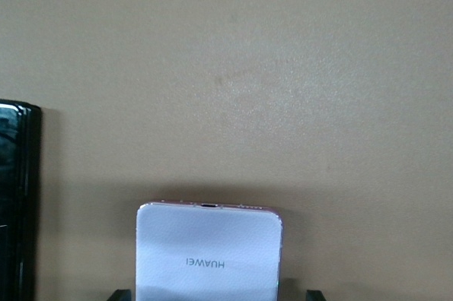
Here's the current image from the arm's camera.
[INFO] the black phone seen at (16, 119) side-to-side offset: 3.9in left
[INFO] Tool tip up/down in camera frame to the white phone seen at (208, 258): up
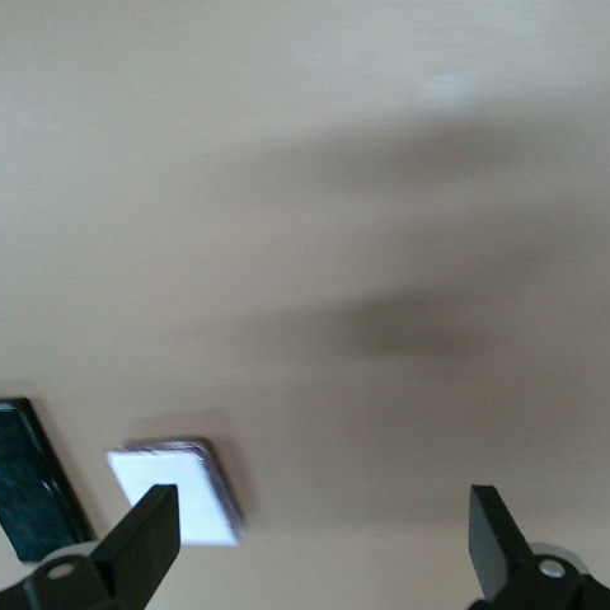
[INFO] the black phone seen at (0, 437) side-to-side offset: 10.1in left
